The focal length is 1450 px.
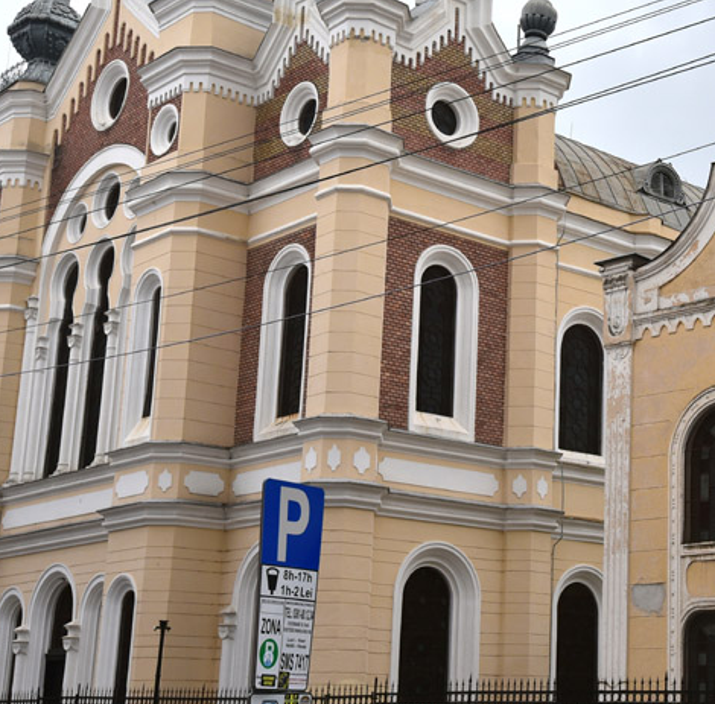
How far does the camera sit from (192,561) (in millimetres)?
29320

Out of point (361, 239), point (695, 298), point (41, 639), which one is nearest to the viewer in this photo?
point (695, 298)

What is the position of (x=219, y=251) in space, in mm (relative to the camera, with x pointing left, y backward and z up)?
(2938, -30916, 2145)

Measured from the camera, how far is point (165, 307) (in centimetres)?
3048

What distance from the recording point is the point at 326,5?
29.1 metres

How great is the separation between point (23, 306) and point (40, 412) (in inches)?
125

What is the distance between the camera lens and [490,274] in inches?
1209

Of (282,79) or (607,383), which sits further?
(282,79)

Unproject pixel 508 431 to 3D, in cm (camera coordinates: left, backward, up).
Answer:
(-314, -3000, -164)

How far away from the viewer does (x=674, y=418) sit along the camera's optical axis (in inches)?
848

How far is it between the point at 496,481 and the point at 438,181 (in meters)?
6.29

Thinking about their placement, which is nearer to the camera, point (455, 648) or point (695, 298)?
point (695, 298)

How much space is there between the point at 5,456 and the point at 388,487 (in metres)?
13.6

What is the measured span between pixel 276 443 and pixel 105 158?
10571 millimetres

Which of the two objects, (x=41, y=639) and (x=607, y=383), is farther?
(x=41, y=639)

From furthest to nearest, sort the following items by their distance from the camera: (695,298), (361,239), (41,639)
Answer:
(41,639) > (361,239) > (695,298)

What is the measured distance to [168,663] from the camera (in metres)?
28.4

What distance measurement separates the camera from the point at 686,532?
21.1 m

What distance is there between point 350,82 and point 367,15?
148 centimetres

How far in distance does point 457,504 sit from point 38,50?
66.9 ft

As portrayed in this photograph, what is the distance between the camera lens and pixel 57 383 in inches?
1428

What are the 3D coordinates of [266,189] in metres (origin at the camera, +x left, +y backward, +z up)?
(1.92, -30.73, 3.46)

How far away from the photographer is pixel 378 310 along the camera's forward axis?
27.9 metres
